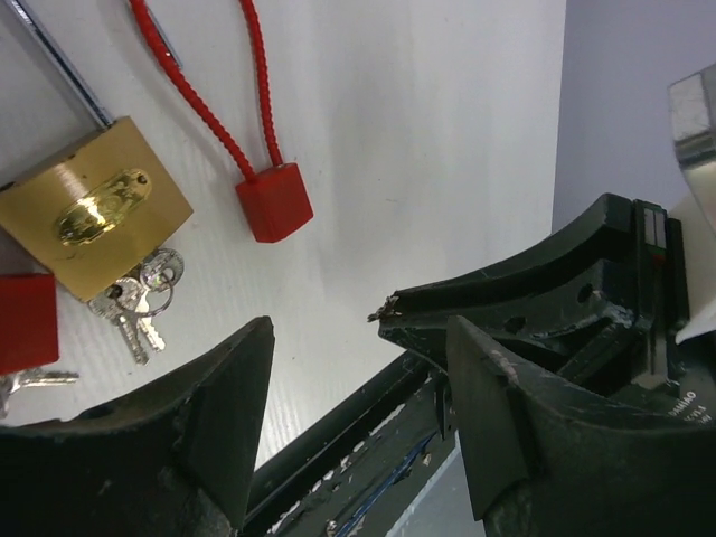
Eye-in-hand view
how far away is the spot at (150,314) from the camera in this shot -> Estimated at 0.179m.
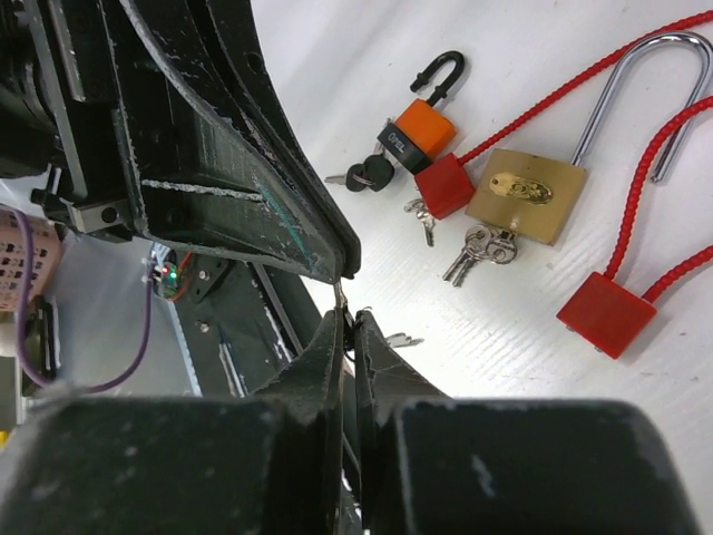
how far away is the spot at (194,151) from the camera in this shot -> Estimated at 0.152m.
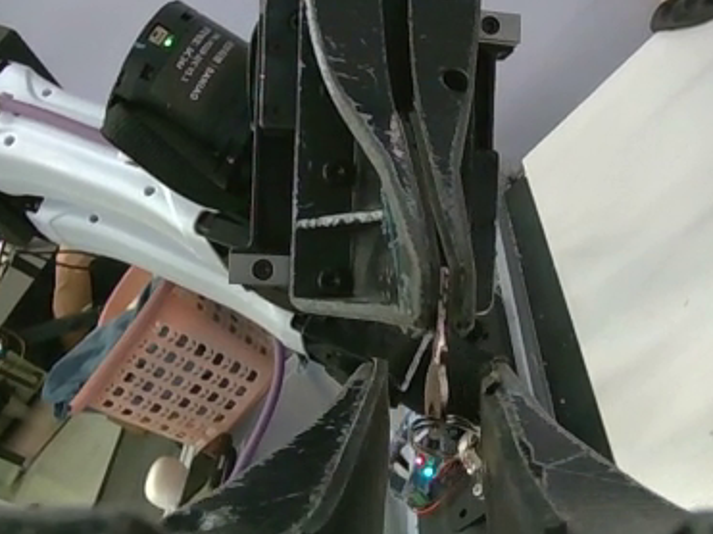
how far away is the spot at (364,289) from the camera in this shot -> Estimated at 0.187m.
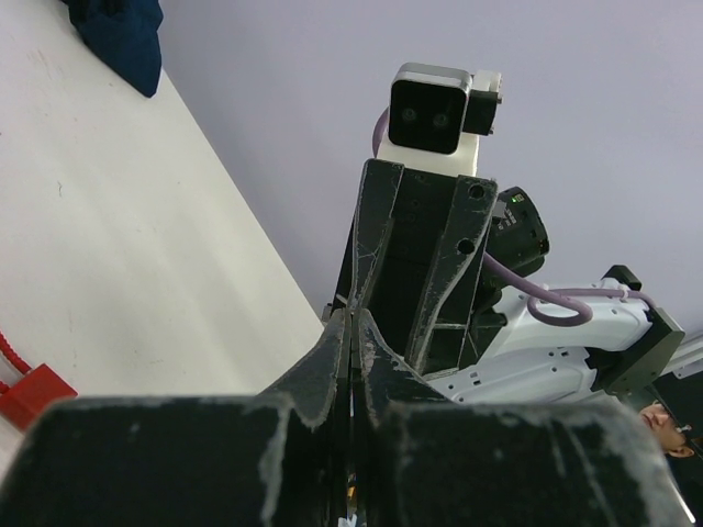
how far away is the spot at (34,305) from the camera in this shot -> Estimated at 0.305m.
